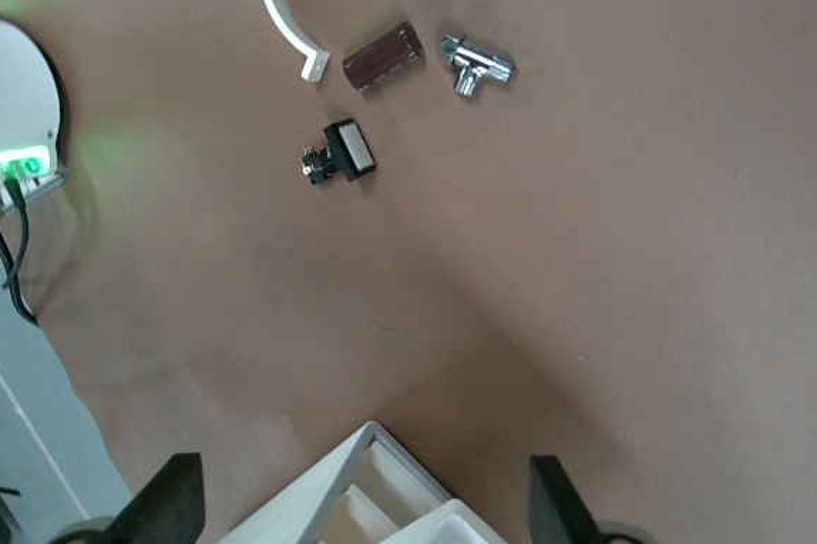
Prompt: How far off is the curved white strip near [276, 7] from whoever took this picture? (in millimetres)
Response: 461 millimetres

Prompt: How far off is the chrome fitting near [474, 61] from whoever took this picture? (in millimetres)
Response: 420 millimetres

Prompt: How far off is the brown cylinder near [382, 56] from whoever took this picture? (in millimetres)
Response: 440 millimetres

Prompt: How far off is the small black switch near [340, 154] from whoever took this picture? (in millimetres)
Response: 472 millimetres

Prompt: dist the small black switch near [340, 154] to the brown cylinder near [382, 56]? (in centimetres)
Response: 9 centimetres

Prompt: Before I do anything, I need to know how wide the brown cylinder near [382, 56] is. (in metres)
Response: 0.03 metres

